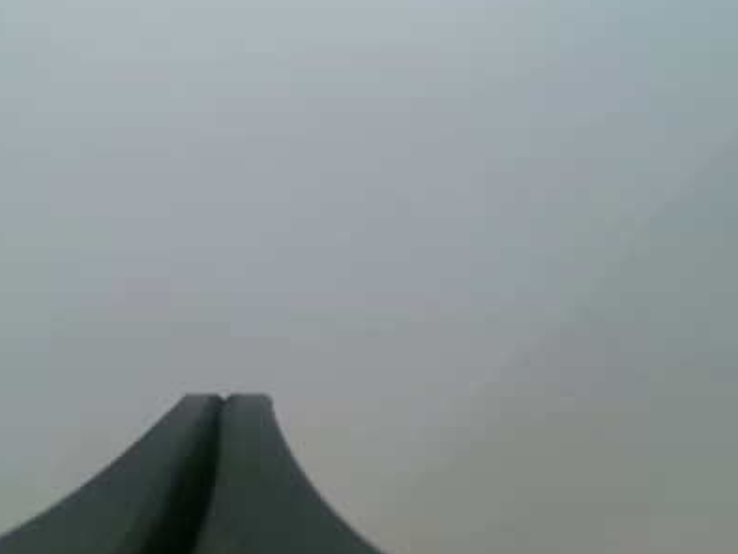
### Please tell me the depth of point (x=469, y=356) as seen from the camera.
~48.7 centimetres

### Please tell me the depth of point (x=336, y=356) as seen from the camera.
~47.4 centimetres

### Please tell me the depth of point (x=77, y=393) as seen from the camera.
~45.1 centimetres

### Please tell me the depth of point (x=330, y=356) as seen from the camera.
~47.4 centimetres

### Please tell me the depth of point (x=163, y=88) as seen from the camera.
~44.1 centimetres

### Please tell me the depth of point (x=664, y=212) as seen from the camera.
~49.8 centimetres

